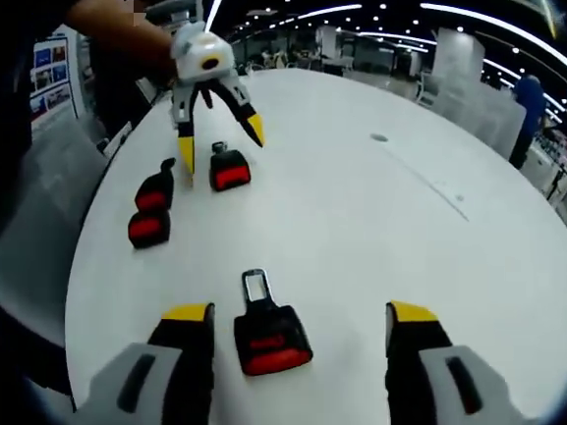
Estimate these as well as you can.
1. 0.5 metres — is the surface at (x=234, y=239) closer than that to the camera?
Yes.
2. 0.1 metres — is the surface at (x=230, y=173) closer than that to the camera?
No.
3. 0.09 metres — is the surface at (x=202, y=244) closer than that to the camera?
No.
4. 0.1 metres — is the surface at (x=425, y=199) closer than that to the camera?
No.
5. 0.42 metres — is the surface at (x=229, y=251) closer than that to the camera?
Yes.
6. 1 metre — is the surface at (x=278, y=101) closer than that to the camera?
Yes.
7. I want to know how far the surface at (x=277, y=71) is from the camera. In meters, please.
~1.330 metres.
